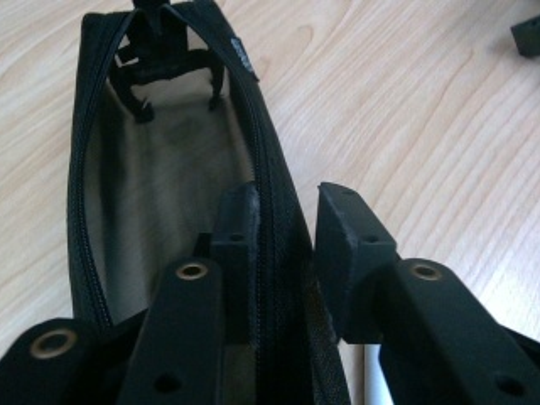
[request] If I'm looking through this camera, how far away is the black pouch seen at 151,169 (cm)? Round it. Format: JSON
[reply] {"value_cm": 19}
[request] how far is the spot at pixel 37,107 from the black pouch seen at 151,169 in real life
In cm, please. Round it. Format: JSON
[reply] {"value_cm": 9}
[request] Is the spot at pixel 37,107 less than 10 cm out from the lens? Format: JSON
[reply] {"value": false}
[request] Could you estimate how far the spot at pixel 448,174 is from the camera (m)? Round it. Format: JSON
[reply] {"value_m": 0.19}
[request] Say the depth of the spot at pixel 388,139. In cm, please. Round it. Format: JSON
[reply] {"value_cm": 20}
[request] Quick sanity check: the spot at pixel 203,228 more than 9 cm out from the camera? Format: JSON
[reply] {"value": true}
